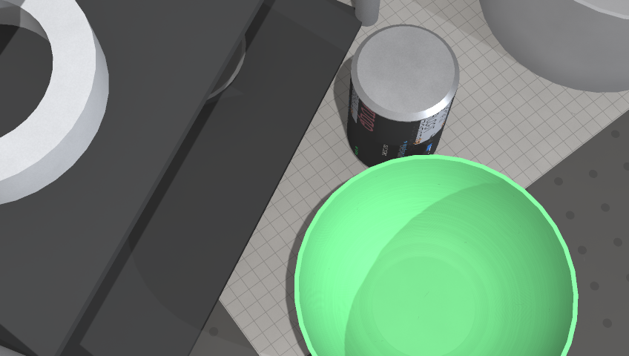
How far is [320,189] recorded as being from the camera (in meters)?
0.640

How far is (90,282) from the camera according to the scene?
1.177 ft

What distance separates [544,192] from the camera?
63.9cm

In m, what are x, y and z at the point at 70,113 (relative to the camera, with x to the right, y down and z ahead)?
(-0.107, -0.028, 0.360)

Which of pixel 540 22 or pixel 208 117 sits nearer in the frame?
pixel 540 22

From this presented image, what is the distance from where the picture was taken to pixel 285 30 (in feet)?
2.238

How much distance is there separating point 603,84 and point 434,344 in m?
0.249

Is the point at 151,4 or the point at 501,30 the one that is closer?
the point at 151,4

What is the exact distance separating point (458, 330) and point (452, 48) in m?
0.235

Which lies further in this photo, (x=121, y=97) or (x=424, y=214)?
(x=424, y=214)

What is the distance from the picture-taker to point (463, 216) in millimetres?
606

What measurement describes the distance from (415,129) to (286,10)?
19.3 cm

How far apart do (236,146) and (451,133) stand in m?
0.172

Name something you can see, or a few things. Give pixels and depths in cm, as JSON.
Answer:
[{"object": "bowl", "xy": [435, 266], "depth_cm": 61.4}]

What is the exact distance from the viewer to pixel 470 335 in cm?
59.6

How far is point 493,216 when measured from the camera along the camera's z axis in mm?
594

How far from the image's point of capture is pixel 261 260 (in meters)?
0.621

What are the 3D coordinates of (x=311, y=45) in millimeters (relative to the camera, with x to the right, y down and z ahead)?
(-2, -110, 677)
